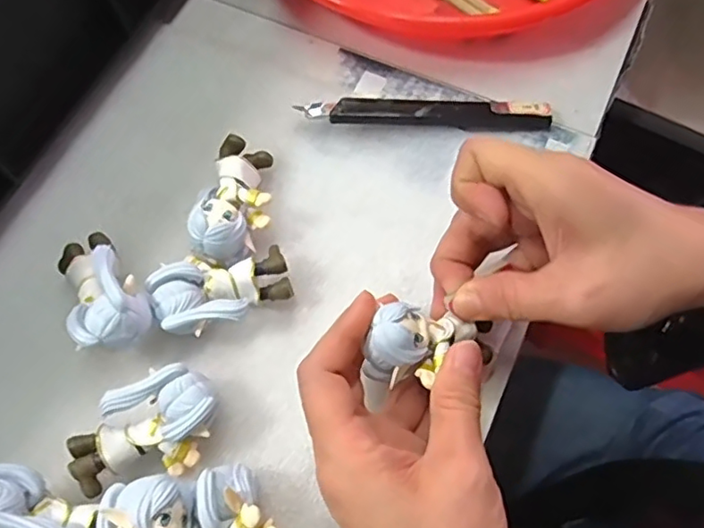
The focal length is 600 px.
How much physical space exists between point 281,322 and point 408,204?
3.51 inches

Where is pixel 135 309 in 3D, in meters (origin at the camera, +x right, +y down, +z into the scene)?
(-0.093, 0.020, 0.263)

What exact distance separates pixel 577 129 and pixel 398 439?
20.5 cm

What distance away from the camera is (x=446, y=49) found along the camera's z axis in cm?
35.2

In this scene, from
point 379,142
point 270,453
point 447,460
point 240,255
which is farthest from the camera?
point 379,142

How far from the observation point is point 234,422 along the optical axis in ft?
0.895

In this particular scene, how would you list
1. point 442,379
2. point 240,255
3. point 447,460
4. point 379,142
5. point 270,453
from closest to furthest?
point 447,460, point 442,379, point 270,453, point 240,255, point 379,142

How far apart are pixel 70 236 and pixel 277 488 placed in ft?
0.559

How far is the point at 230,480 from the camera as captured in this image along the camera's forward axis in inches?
9.36

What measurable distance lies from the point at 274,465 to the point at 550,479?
29.2 cm

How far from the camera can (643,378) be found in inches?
10.76

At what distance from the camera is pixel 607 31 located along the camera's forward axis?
1.171 feet

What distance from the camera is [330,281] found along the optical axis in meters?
0.298

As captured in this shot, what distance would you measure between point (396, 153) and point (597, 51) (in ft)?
0.469

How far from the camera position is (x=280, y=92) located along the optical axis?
1.120 ft

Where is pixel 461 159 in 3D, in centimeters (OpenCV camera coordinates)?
(4.4, -4.2, 23.8)

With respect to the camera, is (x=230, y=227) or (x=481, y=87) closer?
(x=230, y=227)

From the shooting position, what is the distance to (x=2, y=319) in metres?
0.302

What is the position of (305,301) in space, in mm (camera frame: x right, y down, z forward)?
(-22, 19, 294)

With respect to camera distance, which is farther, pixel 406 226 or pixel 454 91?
pixel 454 91

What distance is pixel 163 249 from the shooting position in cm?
31.4

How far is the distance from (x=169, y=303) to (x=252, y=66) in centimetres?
15.5

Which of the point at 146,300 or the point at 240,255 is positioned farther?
the point at 240,255
